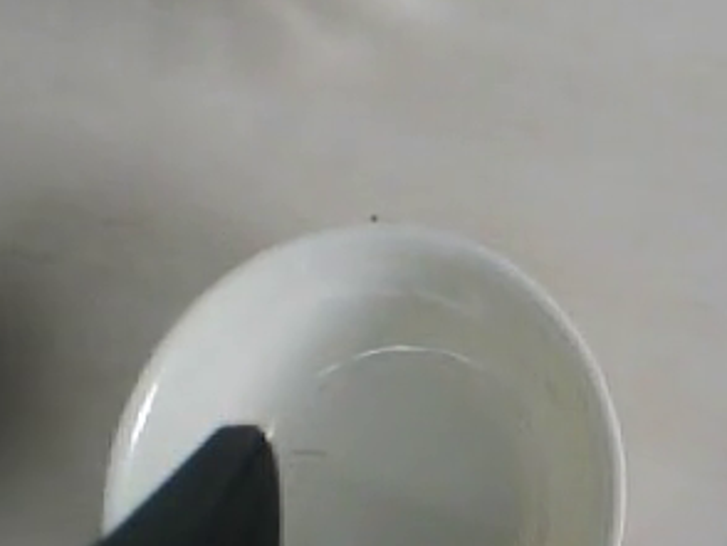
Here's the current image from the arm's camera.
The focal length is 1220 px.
Depth-wise, how much farther is the spot at column 293, row 438 than the spot at column 572, row 386?
=> 6.7 centimeters.
What's the depth of the spot at column 406, row 238 in this frame?
=> 30.1 centimeters.
Which has more distance from the camera: the spot at column 92, row 127 or the spot at column 500, row 391?
=> The spot at column 92, row 127.
